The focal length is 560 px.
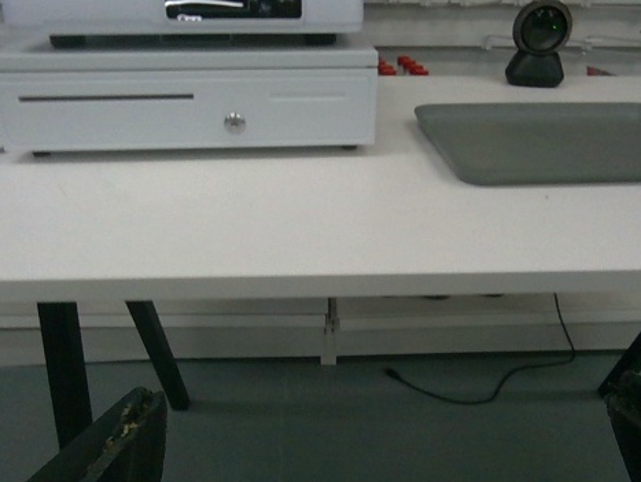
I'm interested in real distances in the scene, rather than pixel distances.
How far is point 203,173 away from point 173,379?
2.539 ft

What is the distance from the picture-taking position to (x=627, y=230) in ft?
1.562

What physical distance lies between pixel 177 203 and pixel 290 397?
0.924 metres

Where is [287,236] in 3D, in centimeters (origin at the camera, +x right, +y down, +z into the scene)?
(-2.9, -0.4, 47.0)

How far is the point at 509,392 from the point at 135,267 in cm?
117.2

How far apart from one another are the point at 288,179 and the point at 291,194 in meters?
0.038

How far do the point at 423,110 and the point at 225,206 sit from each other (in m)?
0.359

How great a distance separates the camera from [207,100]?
60.2 centimetres

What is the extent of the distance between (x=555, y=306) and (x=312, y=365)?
2.122 feet

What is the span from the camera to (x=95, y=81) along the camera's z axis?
0.589m

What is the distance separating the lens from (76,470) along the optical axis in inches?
2.90

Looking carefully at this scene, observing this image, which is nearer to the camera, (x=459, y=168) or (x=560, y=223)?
(x=560, y=223)

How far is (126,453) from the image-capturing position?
8.4 centimetres

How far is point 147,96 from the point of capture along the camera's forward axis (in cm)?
59.8

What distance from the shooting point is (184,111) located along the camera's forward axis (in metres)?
0.605

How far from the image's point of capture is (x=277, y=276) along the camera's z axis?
41.4 cm

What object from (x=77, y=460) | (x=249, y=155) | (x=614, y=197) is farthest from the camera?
(x=249, y=155)

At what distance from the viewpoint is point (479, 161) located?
2.042 ft

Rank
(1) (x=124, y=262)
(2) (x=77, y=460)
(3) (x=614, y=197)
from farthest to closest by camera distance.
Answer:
(3) (x=614, y=197) → (1) (x=124, y=262) → (2) (x=77, y=460)

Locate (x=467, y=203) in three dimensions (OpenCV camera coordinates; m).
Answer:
(0.138, -0.035, 0.526)

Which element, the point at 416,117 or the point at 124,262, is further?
the point at 416,117

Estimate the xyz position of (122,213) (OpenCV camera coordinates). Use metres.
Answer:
(-0.181, -0.025, 0.511)

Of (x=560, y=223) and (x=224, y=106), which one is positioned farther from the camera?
(x=224, y=106)
